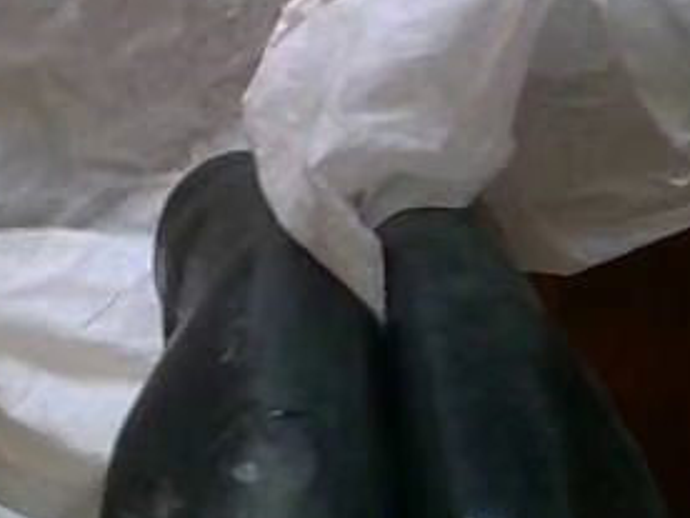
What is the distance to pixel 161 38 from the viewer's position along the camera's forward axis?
0.125m

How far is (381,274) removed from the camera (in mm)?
66

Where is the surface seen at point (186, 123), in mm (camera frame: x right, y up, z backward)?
(-21, 17, -128)

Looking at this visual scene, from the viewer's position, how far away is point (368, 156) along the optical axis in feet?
0.234

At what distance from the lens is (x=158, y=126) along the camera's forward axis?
13.2cm

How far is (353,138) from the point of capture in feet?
0.237

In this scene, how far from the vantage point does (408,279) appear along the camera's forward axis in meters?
0.065

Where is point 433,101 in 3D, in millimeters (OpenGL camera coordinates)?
(6, 12, -74)

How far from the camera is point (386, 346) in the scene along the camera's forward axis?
0.206 feet

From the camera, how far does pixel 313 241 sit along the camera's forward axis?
6.7 cm

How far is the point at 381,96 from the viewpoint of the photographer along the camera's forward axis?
74 millimetres
